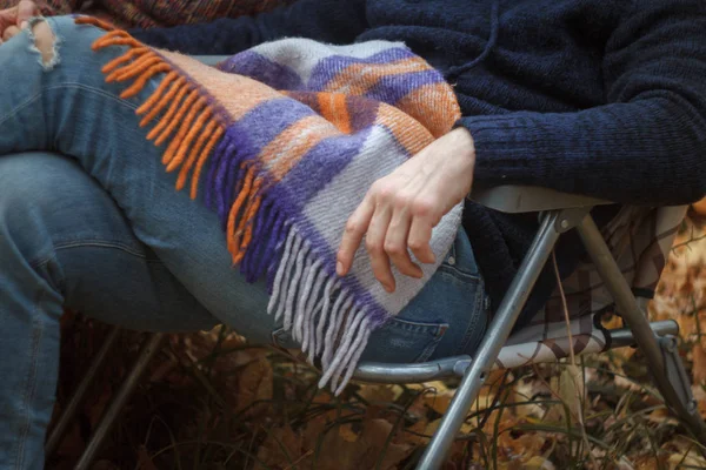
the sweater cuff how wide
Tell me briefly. Somewhere near 90 mm.
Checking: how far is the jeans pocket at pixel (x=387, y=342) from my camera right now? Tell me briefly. The camera is 1243 mm from the jeans pocket at pixel (x=387, y=342).
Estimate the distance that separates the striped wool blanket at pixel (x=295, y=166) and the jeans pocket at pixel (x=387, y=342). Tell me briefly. Looks like 188 mm.
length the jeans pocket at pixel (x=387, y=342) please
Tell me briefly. Maybe 158 mm.
